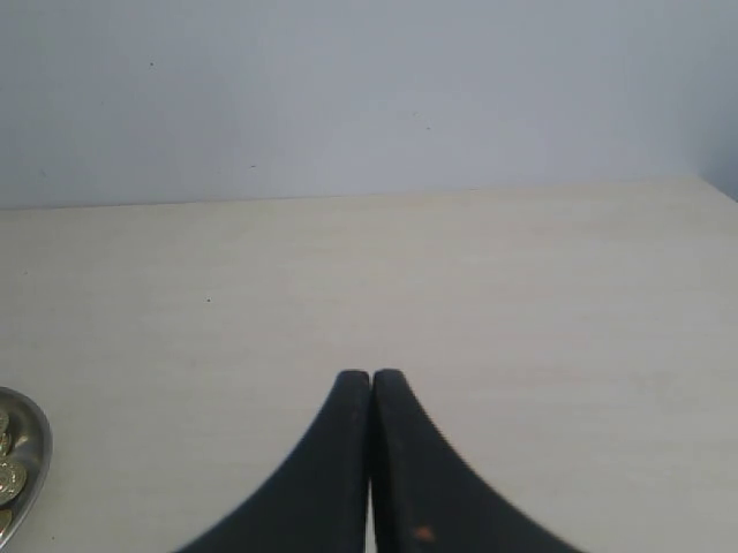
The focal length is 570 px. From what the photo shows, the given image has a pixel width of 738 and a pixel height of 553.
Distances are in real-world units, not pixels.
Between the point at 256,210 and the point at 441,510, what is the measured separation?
60.7 cm

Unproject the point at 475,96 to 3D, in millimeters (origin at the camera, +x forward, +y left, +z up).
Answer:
(607, -115, 169)

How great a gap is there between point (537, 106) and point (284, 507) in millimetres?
611

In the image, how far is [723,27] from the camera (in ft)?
1.876

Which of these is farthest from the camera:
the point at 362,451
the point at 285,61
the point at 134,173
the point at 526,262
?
the point at 134,173

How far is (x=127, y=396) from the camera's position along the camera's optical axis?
0.399m

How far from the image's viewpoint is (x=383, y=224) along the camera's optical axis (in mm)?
609

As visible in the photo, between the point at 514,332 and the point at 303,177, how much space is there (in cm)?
32.9

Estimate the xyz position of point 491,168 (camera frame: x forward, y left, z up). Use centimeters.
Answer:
(66.0, -14.4, 10.0)

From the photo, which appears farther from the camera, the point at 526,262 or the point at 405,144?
the point at 405,144

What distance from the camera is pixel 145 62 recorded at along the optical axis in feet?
1.909

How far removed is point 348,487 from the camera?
7.4cm

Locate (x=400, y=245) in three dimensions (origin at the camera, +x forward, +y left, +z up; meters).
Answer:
(0.564, -0.033, 0.009)

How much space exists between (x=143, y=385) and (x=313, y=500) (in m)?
0.376

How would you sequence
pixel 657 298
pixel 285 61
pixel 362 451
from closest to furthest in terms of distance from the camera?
pixel 362 451, pixel 657 298, pixel 285 61

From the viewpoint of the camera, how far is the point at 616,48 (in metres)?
0.581

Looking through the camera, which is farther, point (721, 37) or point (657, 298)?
point (721, 37)

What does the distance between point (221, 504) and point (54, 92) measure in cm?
48.3

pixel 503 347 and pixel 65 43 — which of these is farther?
pixel 65 43

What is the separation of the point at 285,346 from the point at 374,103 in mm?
298

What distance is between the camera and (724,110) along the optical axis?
62.7 centimetres

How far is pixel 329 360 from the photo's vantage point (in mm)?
421

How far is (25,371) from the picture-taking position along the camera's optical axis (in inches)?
16.81
